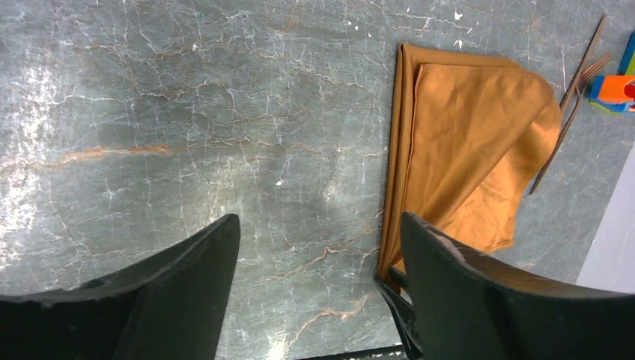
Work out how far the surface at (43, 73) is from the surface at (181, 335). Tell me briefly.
Around 157mm, point to point.

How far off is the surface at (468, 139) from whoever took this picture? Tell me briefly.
Close to 345mm.

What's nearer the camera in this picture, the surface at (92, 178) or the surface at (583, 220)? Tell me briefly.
I'd say the surface at (92, 178).

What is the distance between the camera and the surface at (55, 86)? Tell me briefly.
164mm.

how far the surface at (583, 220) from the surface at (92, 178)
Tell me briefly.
Around 751mm, point to point.

